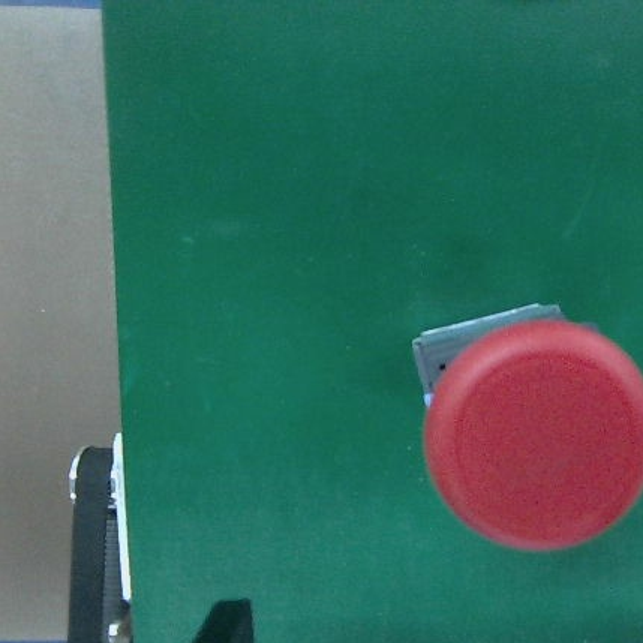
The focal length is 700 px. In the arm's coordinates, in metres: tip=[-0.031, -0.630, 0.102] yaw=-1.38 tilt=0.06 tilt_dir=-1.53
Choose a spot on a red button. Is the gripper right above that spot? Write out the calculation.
Red button: at (543, 433)
Spot straight below the gripper: (445, 556)
Gap right in the image ≈ 0.014 m
Gap up in the image ≈ 0.045 m
Image right, in the arm's axes = (cos(yaw), sin(yaw)) = (cos(-1.38), sin(-1.38)) = (0.190, -0.982)
Image up, in the arm's axes = (-sin(yaw), cos(yaw)) = (0.982, 0.190)
Move = gap right * image right + gap up * image up = 0.014 * (0.190, -0.982) + 0.045 * (0.982, 0.190) = (0.047, -0.005) m
Goal = tip + move = (-0.031, -0.630) + (0.047, -0.005) = (0.016, -0.635) m
Length of the move = sqrt(0.047^2 + (-0.005)^2) = 0.047 m
Lined up (within 0.02 m)? 0.047 >= 0.02, so no
